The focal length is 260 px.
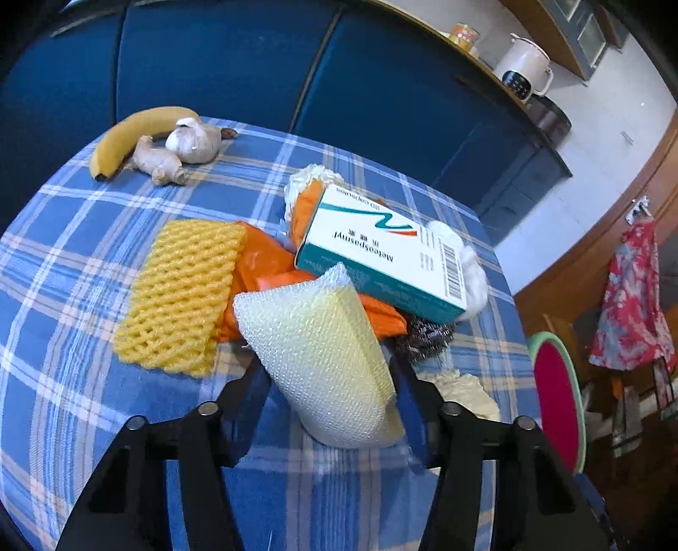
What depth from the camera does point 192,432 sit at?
6.1cm

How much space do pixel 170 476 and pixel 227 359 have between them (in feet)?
0.236

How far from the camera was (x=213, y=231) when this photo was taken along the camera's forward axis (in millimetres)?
121

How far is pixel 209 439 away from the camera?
60 mm

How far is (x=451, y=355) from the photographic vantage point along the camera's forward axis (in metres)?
0.183

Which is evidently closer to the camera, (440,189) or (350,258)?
(350,258)

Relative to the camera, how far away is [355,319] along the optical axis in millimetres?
93

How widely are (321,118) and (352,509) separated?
59.6 centimetres

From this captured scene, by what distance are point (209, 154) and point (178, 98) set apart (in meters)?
0.310

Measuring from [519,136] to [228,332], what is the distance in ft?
3.162

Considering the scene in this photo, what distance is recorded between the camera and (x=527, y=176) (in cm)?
77.6

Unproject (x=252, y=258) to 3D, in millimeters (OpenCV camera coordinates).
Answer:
(-42, -16, 132)

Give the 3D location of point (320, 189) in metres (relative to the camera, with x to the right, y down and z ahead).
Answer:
(-0.008, -0.062, 0.154)

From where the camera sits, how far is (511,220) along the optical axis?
41.49 inches

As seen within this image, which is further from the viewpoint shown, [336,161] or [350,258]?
[336,161]

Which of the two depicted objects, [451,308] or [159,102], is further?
[159,102]

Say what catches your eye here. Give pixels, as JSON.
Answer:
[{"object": "table", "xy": [64, 263]}]

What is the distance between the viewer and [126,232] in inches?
5.52
